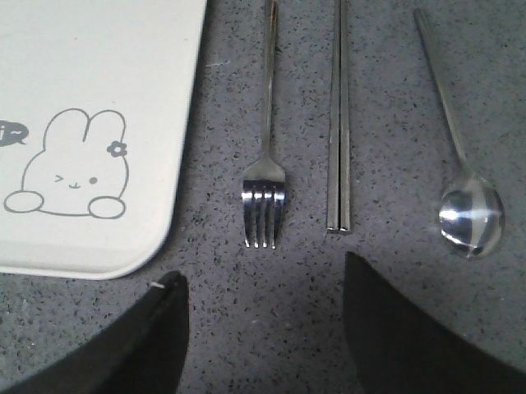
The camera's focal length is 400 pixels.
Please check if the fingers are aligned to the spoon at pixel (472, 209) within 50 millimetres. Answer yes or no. no
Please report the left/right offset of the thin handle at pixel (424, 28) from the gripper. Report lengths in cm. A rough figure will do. 11 centimetres right
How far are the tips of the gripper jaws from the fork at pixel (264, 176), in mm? approx. 119 millimetres
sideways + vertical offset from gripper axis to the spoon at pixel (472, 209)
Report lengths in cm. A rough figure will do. 12 centimetres right, 2 centimetres down
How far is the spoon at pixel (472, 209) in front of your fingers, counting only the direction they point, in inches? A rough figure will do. approx. 5 inches
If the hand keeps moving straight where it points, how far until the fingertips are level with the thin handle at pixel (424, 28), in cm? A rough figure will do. approx. 21 centimetres
